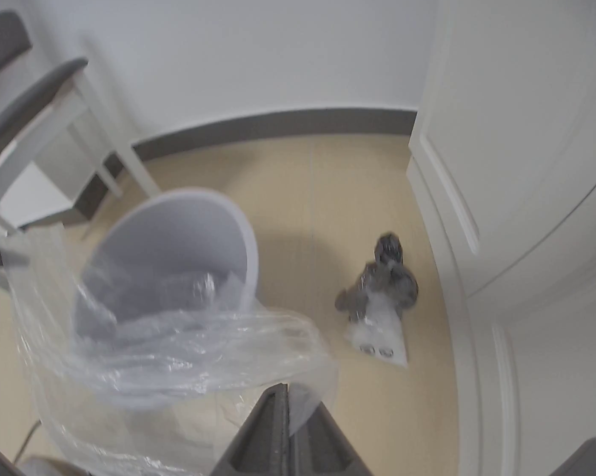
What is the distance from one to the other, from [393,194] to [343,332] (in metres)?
0.37

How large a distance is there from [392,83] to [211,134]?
1.951 feet

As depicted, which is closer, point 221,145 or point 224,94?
point 224,94

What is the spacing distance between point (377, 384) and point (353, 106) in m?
0.72

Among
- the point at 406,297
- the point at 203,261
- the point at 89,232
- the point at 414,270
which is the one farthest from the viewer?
the point at 89,232

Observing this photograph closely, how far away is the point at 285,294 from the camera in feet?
1.34

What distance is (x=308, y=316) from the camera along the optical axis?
37.9cm

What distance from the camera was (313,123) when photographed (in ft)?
2.25

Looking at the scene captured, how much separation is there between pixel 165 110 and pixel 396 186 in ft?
2.48

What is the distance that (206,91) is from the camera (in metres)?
0.59

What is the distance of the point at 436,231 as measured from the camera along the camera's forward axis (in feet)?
1.36

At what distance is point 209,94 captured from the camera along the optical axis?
0.60 meters

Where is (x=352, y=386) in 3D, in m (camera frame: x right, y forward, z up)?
(0.093, 0.301, -0.237)

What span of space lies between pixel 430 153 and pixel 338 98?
0.35 meters

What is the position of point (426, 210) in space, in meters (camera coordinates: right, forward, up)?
(0.290, 0.464, 0.069)

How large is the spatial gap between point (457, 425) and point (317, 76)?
0.86 m

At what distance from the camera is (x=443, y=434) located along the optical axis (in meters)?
0.23

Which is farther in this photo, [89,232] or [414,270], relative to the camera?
[89,232]

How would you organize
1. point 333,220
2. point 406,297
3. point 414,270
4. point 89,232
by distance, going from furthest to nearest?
point 89,232, point 333,220, point 414,270, point 406,297

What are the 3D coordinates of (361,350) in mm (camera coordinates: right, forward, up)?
(111, 335, -187)

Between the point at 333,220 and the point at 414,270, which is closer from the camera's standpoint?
the point at 414,270

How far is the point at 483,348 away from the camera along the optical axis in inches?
8.84

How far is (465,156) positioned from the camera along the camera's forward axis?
0.29 meters
